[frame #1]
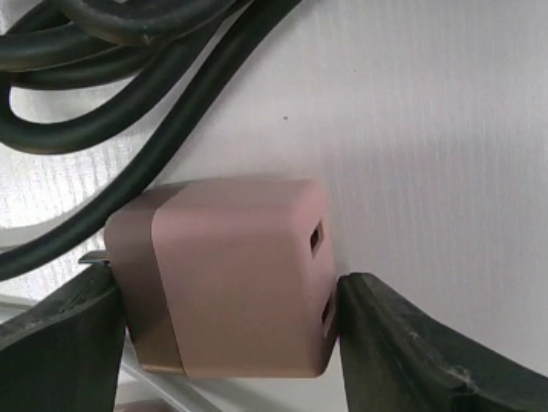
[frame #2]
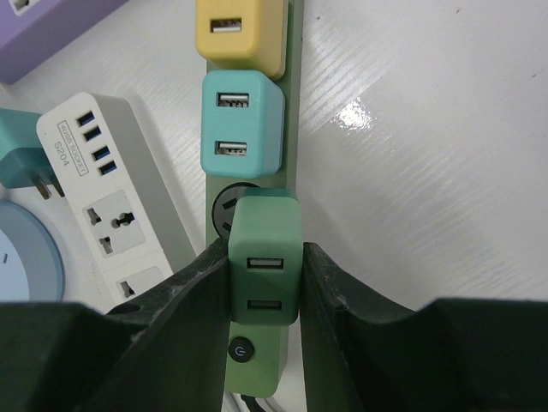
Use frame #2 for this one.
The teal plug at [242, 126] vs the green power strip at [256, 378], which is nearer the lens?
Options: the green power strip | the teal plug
the teal plug
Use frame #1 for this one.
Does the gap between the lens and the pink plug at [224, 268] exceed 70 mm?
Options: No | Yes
Yes
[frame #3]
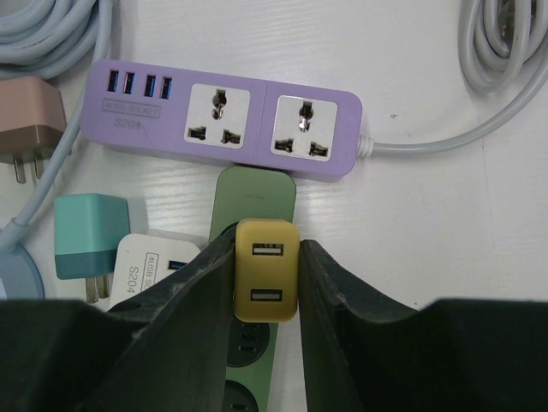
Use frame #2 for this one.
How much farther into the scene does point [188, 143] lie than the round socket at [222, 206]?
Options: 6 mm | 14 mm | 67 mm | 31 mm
31 mm
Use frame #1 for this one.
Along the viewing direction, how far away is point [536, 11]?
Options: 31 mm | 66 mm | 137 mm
137 mm
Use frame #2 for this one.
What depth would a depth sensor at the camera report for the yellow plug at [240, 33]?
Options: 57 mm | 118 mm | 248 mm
118 mm
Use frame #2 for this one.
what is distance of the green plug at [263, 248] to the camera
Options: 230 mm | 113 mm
113 mm
